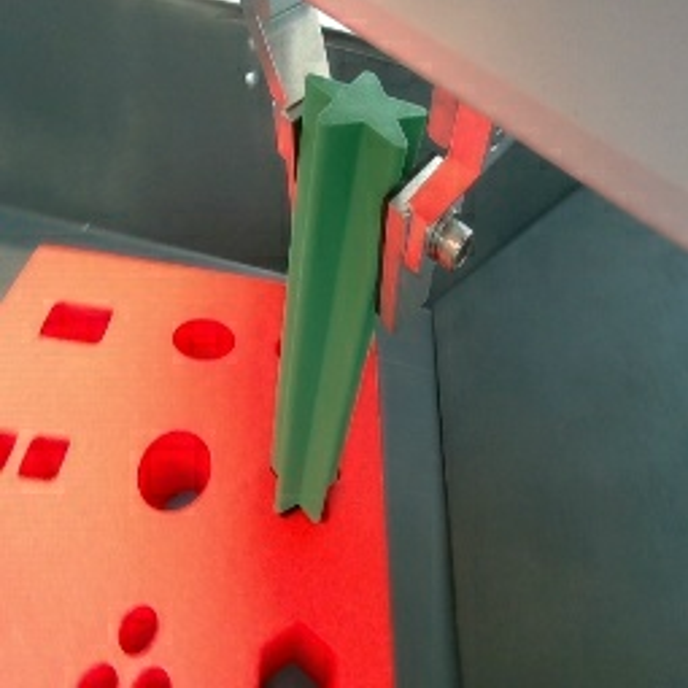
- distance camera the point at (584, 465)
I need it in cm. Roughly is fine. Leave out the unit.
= 23
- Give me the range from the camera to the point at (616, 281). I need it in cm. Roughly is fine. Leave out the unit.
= 27
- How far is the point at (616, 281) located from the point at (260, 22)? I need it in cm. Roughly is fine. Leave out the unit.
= 25
